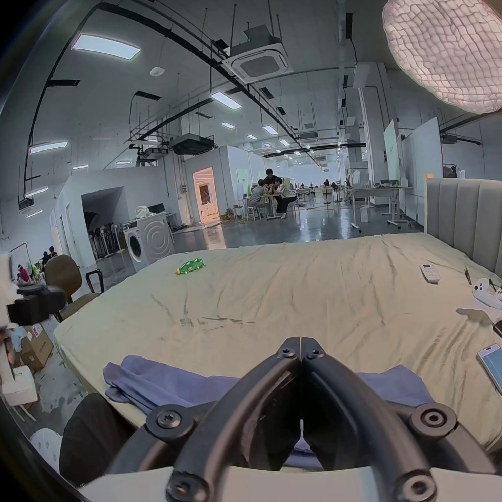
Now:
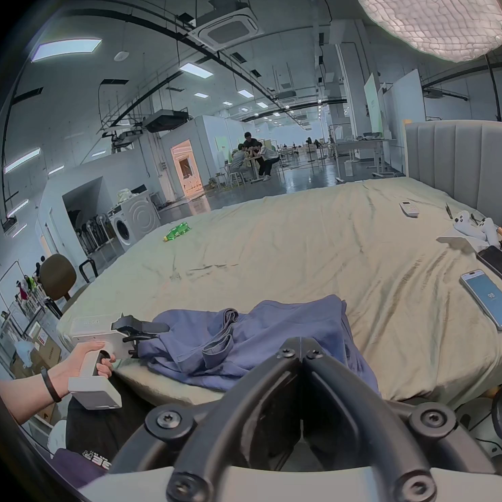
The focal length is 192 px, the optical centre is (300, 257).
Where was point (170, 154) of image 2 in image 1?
[192, 178]
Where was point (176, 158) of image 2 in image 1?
[196, 183]
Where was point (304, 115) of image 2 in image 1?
[323, 156]
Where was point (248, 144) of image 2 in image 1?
[269, 181]
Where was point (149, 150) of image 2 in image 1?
[172, 171]
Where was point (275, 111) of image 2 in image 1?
[296, 149]
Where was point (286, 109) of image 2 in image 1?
[307, 149]
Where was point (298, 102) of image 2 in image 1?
[319, 143]
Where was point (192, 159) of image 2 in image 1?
[212, 187]
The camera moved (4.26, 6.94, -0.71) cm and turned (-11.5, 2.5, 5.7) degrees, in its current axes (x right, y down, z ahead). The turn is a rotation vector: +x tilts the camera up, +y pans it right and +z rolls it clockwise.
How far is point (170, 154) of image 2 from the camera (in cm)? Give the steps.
In image 1: (192, 178)
Lens distortion: too large to triangulate
Depth ≈ 579.2 cm
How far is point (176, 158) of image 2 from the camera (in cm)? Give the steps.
In image 1: (196, 183)
Lens distortion: too large to triangulate
Depth ≈ 596.7 cm
